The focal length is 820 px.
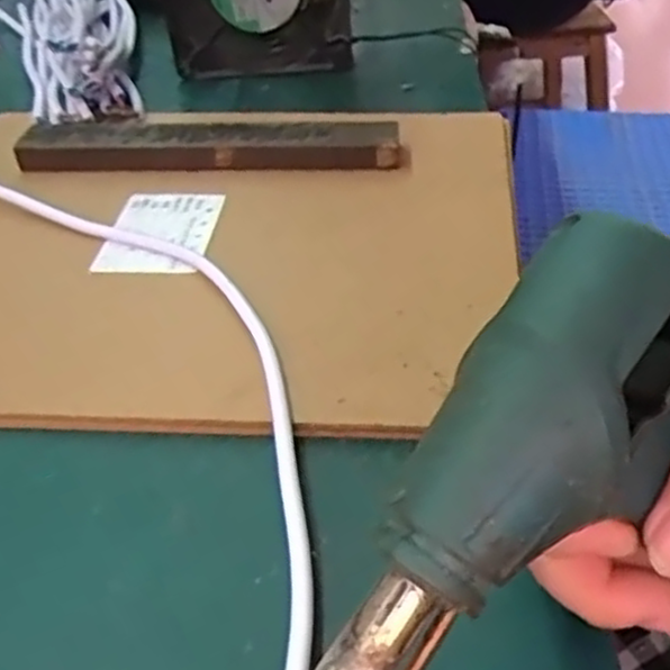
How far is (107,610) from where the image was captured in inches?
9.75

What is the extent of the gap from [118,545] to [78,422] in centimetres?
5.5

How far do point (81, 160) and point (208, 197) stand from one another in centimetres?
8.0

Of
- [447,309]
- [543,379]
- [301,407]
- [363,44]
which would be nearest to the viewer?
[543,379]

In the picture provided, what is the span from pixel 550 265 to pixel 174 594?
153 mm

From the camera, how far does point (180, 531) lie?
269 mm

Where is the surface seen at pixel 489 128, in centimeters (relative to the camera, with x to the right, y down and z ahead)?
(9.0, -12.0, 46.9)

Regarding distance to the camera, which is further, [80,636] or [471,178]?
[471,178]

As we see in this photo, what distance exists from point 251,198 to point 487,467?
0.29 m

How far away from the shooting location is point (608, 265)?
163 mm

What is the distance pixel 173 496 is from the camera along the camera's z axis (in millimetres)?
280

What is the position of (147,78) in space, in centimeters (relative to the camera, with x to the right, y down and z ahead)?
(-13.3, -18.4, 58.6)

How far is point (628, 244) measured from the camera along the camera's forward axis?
0.16m

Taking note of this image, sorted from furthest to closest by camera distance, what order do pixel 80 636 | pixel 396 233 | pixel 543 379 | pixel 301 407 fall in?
pixel 396 233
pixel 301 407
pixel 80 636
pixel 543 379

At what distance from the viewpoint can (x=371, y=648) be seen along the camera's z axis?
0.15 m

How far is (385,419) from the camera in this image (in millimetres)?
291

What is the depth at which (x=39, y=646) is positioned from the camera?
0.24 m

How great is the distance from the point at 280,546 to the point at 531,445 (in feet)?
0.41

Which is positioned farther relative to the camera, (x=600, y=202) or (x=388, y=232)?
(x=600, y=202)

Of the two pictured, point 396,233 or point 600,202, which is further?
point 600,202

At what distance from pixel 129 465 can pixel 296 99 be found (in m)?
0.34

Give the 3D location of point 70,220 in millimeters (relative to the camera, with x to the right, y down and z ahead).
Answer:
(-129, -56, 404)

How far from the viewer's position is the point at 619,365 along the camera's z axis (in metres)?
0.15
